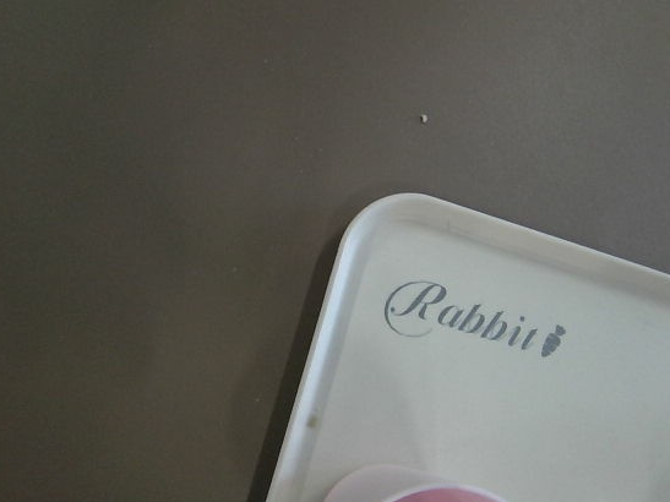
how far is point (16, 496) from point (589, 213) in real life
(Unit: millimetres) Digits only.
290
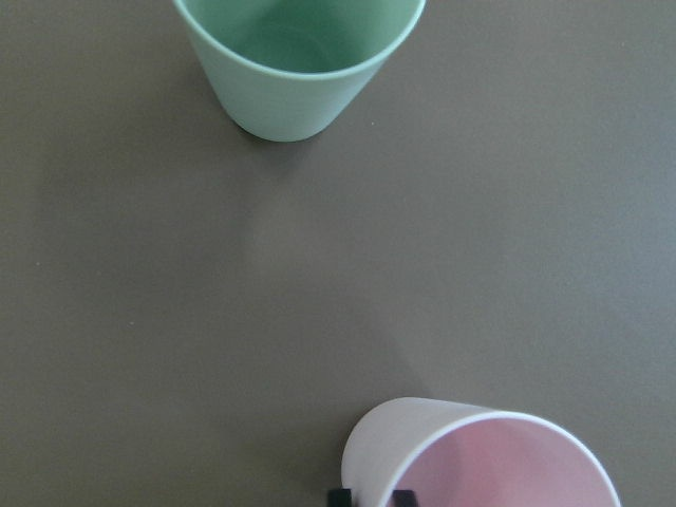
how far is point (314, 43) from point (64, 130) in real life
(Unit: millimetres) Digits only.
112
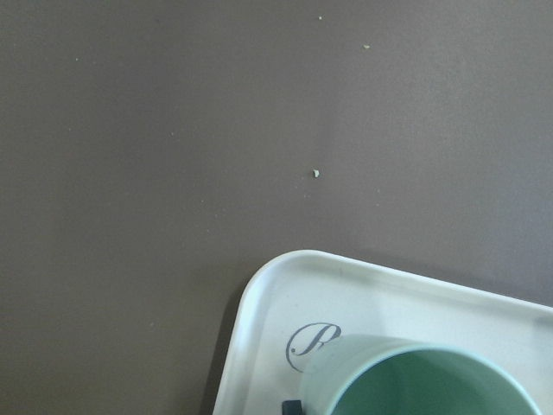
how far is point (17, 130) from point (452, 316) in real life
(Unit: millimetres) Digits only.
253
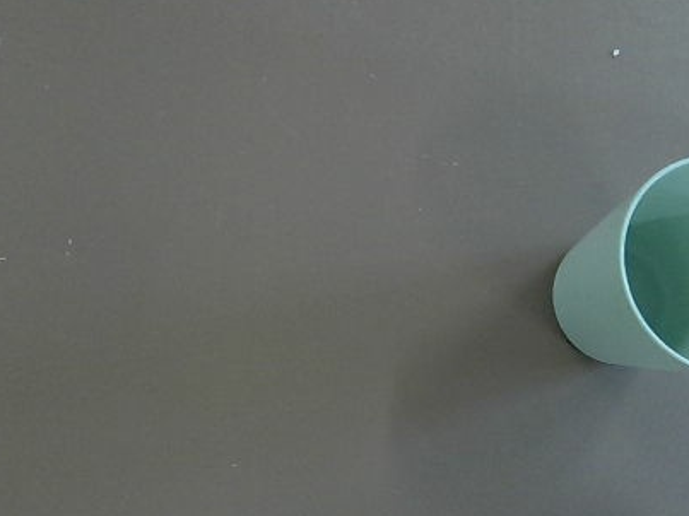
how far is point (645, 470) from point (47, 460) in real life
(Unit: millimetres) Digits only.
239
